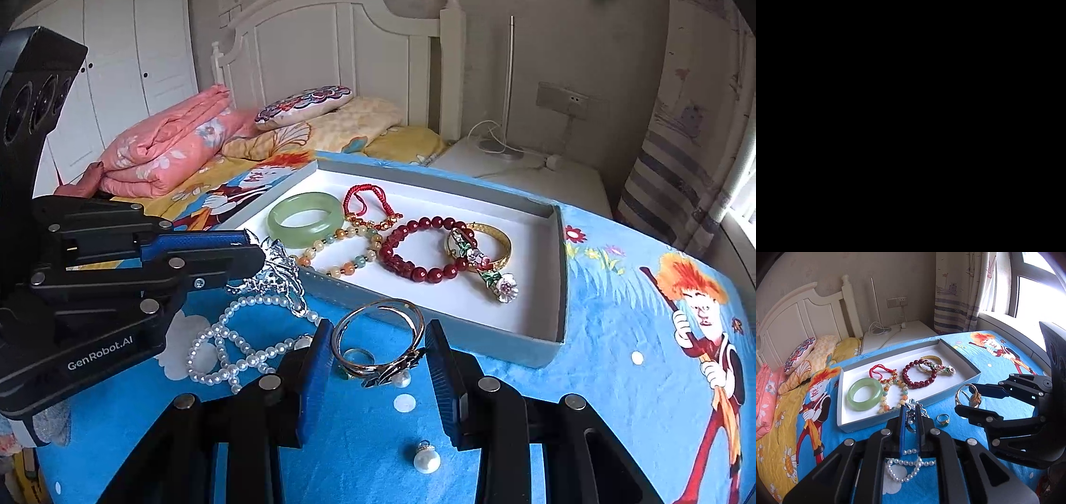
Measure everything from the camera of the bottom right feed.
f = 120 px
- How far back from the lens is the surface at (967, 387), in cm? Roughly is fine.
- Approximately 23 centimetres.
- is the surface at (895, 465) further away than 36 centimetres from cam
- no
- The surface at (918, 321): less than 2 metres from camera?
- yes
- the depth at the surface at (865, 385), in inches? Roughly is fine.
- Around 10 inches.
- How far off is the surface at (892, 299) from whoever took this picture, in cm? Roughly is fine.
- It's 82 centimetres away.
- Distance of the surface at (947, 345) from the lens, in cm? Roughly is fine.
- About 31 centimetres.
